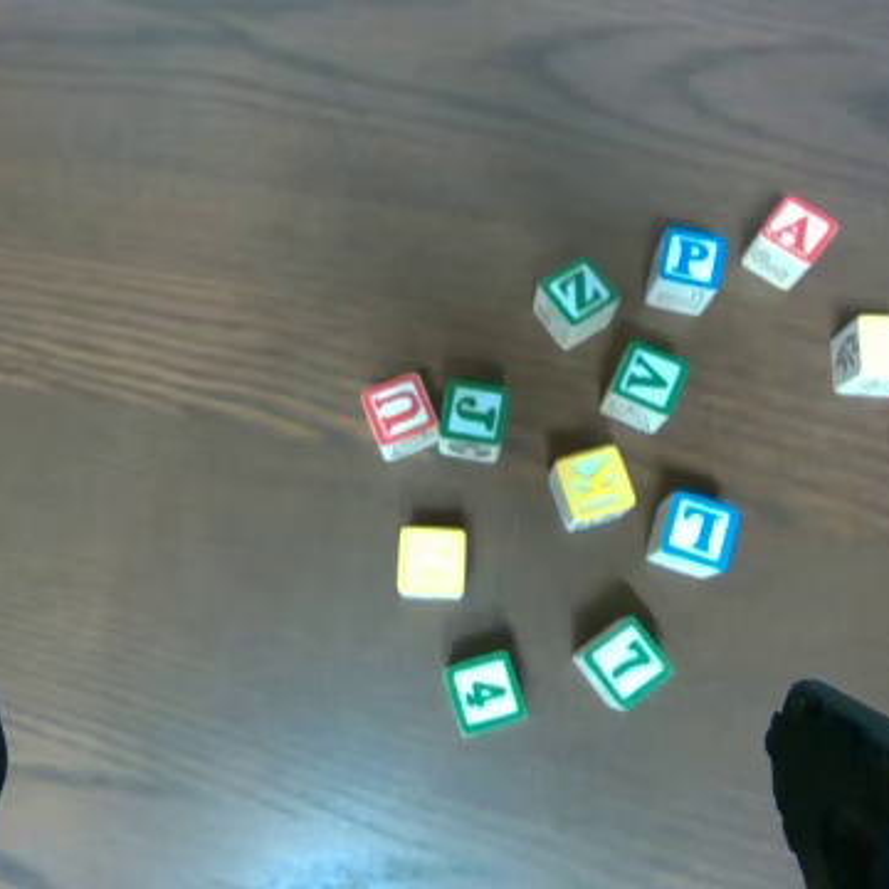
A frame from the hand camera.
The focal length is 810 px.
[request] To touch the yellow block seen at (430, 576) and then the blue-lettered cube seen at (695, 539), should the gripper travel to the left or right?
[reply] Right.
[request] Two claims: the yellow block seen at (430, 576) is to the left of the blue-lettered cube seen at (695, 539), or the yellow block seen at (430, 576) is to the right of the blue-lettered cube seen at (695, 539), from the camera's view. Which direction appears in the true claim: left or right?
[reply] Left.
